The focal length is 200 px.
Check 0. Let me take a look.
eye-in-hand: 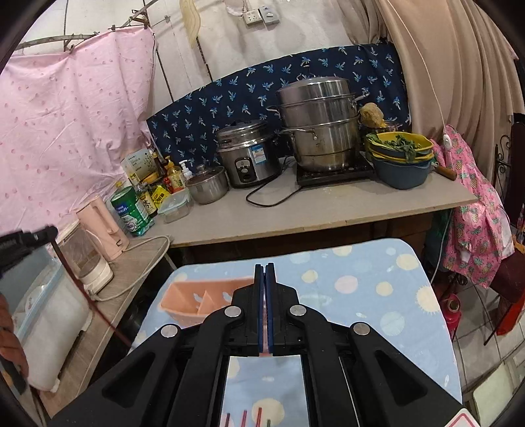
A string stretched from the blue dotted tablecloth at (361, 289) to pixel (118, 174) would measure 116.2 centimeters.
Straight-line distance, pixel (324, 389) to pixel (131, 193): 92.4 centimeters.
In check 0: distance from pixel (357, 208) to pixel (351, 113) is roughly 32.1 centimeters
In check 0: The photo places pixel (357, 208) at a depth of 53.5 centimeters.
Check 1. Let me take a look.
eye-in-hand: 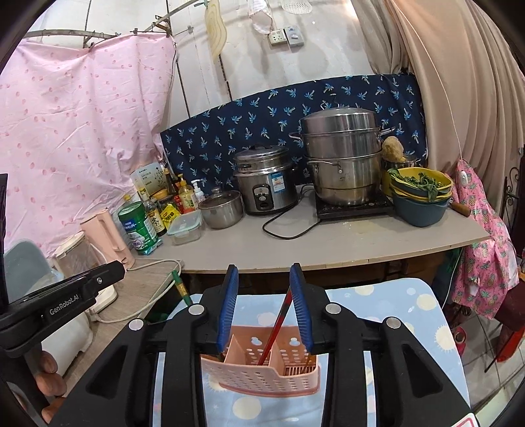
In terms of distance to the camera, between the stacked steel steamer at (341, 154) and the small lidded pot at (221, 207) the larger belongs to the small lidded pot.
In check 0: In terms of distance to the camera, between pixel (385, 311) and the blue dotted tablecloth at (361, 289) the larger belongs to the blue dotted tablecloth at (361, 289).
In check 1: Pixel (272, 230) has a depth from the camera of 72.5 centimeters.
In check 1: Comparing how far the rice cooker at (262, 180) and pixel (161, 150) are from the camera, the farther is pixel (161, 150).
